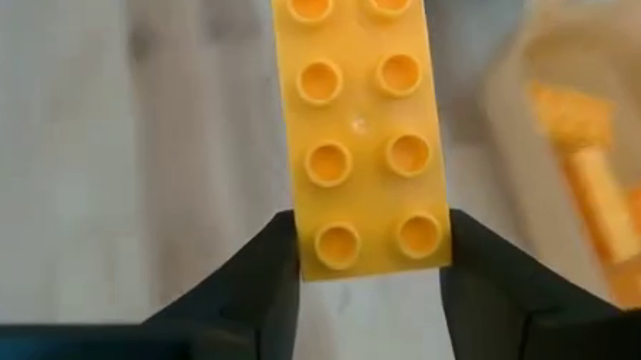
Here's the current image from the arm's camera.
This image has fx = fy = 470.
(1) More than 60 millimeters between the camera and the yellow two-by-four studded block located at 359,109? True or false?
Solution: true
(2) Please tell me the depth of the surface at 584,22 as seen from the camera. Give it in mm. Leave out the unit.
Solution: 281
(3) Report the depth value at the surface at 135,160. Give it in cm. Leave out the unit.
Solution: 23.8
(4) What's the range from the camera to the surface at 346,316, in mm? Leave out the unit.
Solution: 244
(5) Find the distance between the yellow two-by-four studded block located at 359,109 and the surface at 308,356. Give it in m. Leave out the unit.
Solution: 0.174
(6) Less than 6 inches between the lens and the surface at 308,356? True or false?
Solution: false
